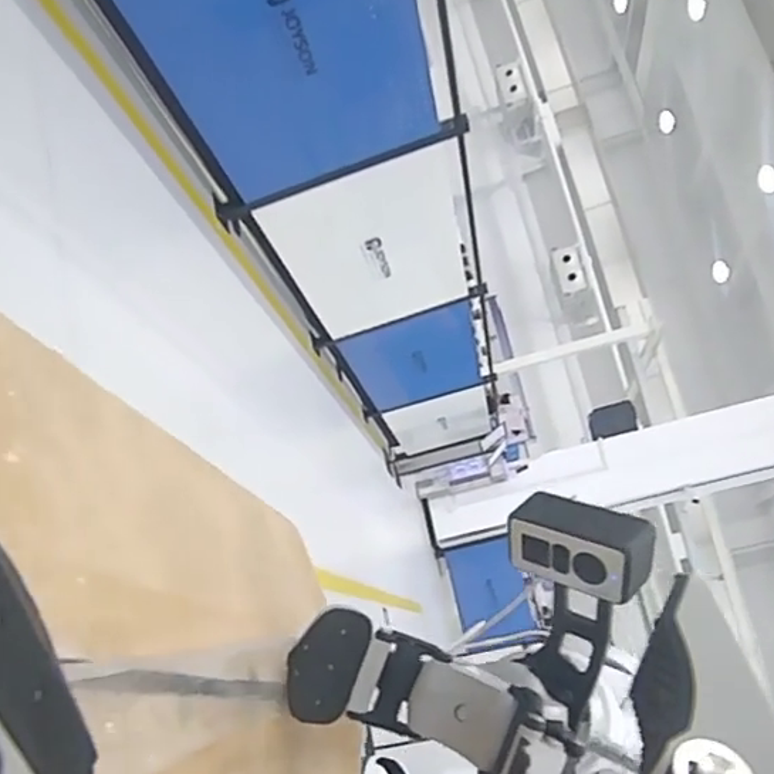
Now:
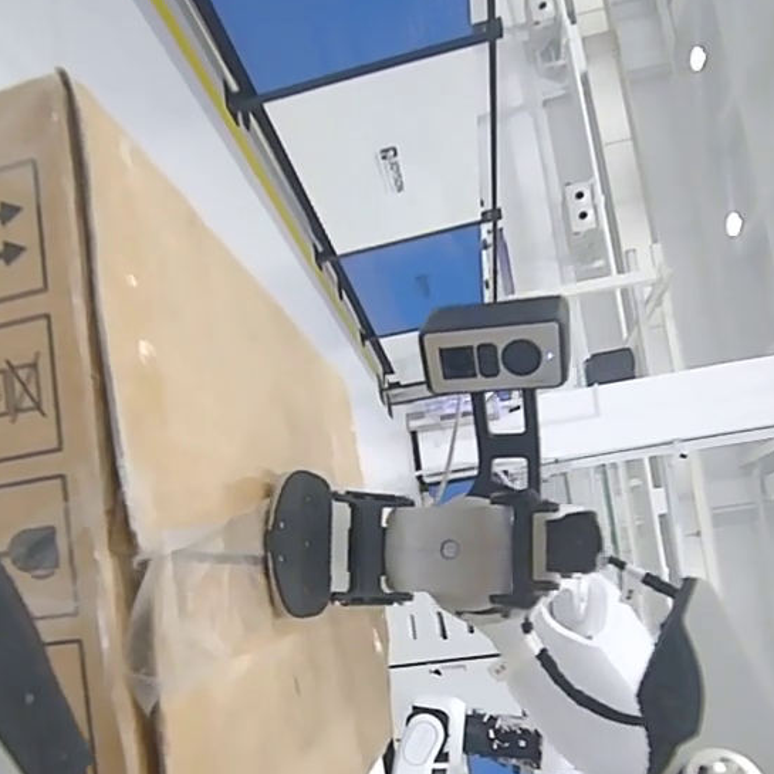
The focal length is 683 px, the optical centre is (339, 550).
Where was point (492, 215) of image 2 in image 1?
[479, 290]
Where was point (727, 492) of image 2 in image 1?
[746, 532]
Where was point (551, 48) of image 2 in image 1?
[526, 126]
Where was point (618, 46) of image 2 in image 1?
[589, 118]
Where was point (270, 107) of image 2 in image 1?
[258, 213]
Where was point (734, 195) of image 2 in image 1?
[718, 244]
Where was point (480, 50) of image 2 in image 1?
[449, 144]
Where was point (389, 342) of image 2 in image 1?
[392, 417]
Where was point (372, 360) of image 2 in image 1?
[377, 434]
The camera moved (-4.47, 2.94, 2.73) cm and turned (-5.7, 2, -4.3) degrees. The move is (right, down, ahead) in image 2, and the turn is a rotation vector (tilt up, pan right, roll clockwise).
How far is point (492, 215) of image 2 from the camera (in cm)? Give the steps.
In image 1: (479, 290)
Lens distortion: small
Without the rotation = (479, 290) rotated by (5.7, -2, 4.3) degrees = (482, 222)
Parallax in x = 482 - 492 = -10 px
Pixels from centre = 482 - 339 = 143 px
Depth = (focal length * move right - pixels from centre * move ahead) / parallax = (683 * (-4.47) - 143 * 2.73) / (-10) = (-3053.01 - 390.39) / (-10) = -3443.4 / (-10) = 344.3 cm
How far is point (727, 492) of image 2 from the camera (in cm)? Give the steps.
In image 1: (746, 532)
Lens distortion: small
Without the rotation = (746, 532) rotated by (5.7, -2, 4.3) degrees = (719, 494)
Parallax in x = 719 - 727 = -8 px, too small to triangulate
Depth ≈ 595.4 cm
